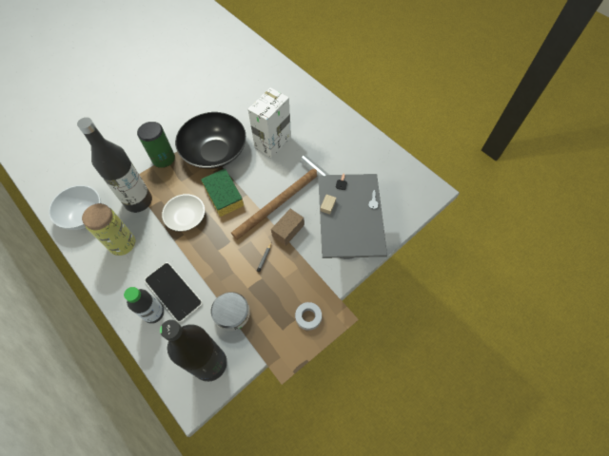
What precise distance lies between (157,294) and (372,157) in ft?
2.22

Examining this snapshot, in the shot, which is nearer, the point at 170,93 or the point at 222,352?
the point at 222,352

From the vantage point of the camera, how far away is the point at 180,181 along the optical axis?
3.748 ft

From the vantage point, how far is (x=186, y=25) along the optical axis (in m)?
1.45

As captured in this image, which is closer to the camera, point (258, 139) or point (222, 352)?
point (222, 352)

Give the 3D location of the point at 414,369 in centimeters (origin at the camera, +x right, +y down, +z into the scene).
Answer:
(47.2, 60.6, 179.1)

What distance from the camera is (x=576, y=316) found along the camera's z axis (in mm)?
1890

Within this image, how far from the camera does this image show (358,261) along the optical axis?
1030mm

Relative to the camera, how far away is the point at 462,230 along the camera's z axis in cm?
210.1

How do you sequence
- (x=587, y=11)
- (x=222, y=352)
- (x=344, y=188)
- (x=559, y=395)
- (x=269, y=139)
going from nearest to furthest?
(x=222, y=352) < (x=344, y=188) < (x=269, y=139) < (x=587, y=11) < (x=559, y=395)

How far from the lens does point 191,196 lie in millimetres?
1091

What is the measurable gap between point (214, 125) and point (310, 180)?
334mm

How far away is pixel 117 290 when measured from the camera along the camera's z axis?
1.00 meters

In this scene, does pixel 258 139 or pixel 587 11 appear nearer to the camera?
pixel 258 139

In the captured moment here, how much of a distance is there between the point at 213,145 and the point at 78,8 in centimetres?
84.2

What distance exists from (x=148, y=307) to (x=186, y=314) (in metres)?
0.10

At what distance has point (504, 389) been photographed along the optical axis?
68.83 inches

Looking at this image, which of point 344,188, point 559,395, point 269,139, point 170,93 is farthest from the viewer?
point 559,395

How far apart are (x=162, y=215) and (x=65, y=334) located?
70.0cm

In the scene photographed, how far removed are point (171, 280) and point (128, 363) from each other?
1.03 m

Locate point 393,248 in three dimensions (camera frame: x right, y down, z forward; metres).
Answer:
(0.223, 0.051, 1.046)

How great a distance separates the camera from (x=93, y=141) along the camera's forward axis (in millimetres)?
878

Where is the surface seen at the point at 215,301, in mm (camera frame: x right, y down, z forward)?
(-202, 167, 946)
